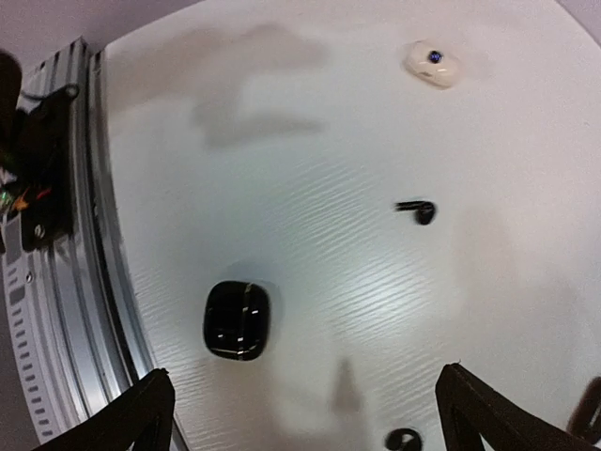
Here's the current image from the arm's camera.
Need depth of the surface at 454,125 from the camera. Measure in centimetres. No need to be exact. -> 26 cm
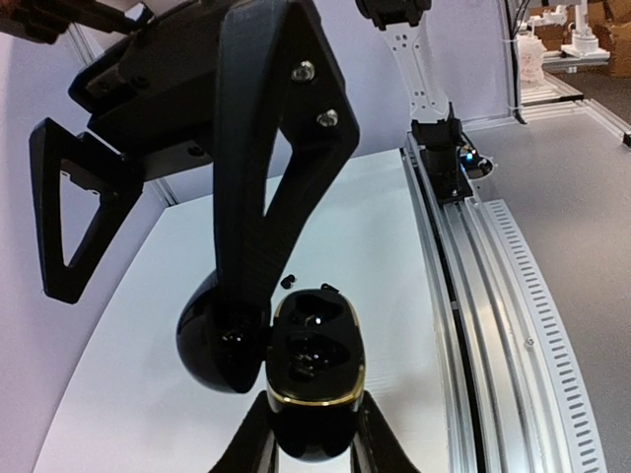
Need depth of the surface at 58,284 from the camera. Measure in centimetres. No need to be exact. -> 11 cm
